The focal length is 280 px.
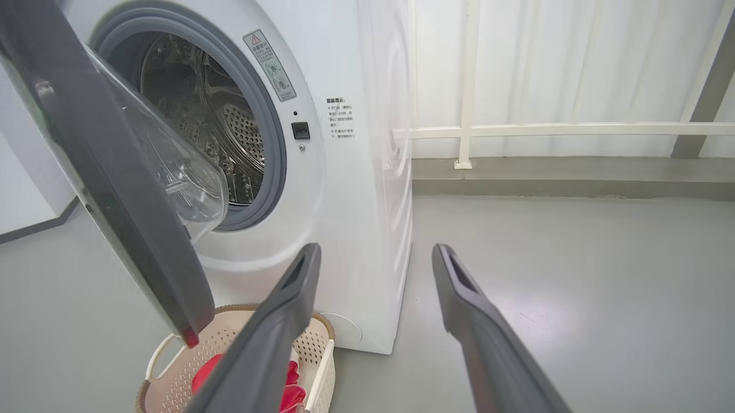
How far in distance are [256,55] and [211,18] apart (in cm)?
6.7

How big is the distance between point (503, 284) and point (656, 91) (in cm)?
102.3

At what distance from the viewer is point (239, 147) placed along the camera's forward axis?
84.9 centimetres

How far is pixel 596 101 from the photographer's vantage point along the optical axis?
1081 mm

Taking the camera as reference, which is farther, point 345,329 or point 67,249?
point 67,249

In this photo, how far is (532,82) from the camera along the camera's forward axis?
112.4cm

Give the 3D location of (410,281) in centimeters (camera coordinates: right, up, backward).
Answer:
(13.1, -14.7, -80.1)

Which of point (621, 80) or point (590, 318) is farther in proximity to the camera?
point (621, 80)

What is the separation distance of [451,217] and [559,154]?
66.9 cm

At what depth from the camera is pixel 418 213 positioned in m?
1.129

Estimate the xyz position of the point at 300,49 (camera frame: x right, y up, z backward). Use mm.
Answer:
(-73, 204, -312)

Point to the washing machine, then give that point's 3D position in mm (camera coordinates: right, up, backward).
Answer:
[356,230], at (-13, -1, -429)

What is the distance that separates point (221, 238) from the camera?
53.5 cm

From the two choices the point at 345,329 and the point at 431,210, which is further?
the point at 431,210

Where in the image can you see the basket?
[318, 349]

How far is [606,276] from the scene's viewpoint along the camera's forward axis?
73.3cm

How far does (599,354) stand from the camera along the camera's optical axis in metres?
0.557

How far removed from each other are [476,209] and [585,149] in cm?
63.2

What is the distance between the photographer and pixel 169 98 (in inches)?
25.78
